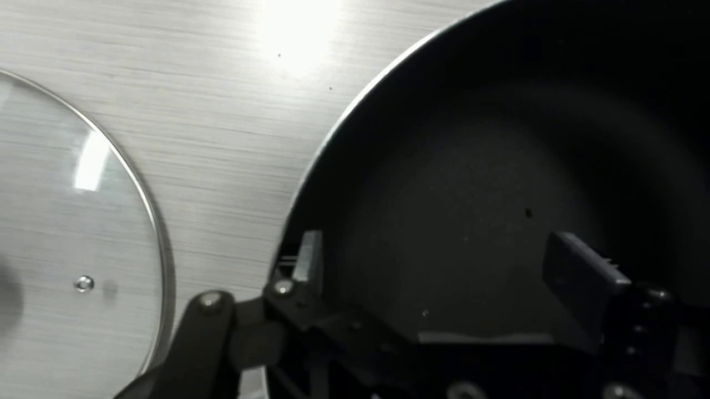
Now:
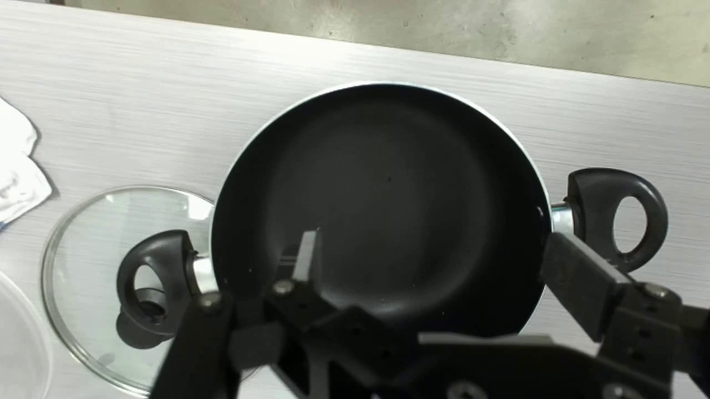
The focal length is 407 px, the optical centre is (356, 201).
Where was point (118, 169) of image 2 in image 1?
out of view
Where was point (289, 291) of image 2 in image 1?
on the gripper
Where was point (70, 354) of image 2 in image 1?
out of view
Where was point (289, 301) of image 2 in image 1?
on the gripper
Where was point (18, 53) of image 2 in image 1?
out of view
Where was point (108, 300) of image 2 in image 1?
out of view
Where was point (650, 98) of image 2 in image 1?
out of view
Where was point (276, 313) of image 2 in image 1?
on the gripper
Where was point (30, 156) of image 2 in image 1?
out of view
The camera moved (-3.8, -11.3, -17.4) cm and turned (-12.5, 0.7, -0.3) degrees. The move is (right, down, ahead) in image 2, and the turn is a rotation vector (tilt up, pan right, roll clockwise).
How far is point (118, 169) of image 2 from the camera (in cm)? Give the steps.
In image 1: out of view, so can't triangulate
Depth ≈ 39.6 cm
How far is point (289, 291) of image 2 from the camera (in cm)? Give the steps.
In image 1: it moves with the camera, so can't triangulate
Depth ≈ 11.3 cm
